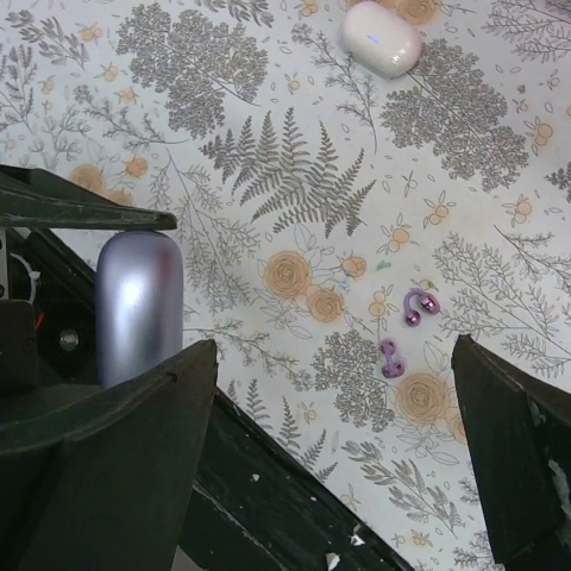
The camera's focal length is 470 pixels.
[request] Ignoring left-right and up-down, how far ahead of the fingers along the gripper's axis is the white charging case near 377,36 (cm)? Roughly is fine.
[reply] 29 cm
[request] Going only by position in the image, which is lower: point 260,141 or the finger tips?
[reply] the finger tips
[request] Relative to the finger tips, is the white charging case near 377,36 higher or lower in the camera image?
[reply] higher
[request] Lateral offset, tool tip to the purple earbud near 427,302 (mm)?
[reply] right by 67 mm
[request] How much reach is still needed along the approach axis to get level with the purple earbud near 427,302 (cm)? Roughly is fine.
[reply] 14 cm
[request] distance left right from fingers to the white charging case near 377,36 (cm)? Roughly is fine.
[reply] right by 3 cm
